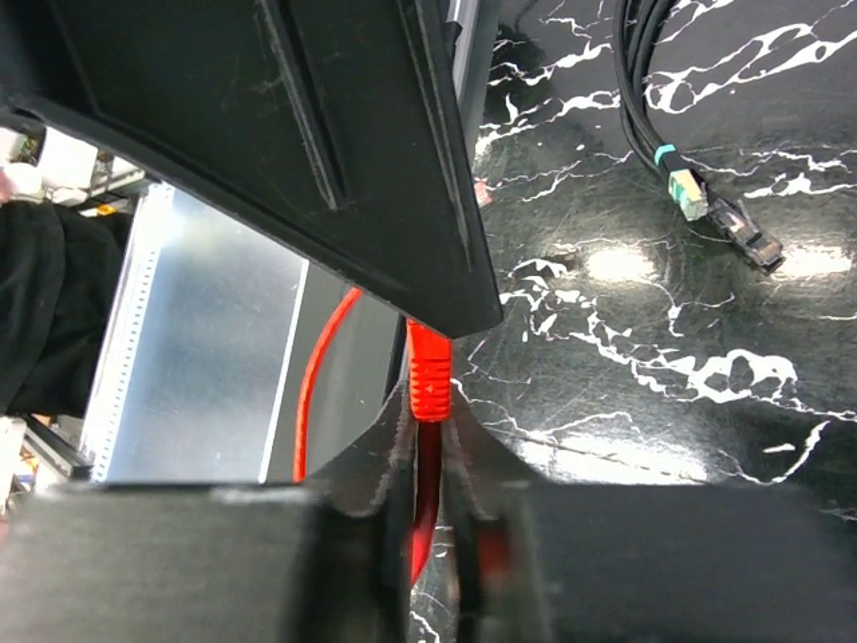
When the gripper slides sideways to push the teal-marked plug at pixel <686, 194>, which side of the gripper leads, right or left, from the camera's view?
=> right
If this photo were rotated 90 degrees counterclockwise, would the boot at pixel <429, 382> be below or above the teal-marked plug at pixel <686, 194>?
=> below
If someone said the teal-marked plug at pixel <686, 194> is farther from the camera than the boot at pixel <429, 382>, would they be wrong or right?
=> right
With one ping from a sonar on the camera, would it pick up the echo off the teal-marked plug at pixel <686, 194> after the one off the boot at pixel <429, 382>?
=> yes
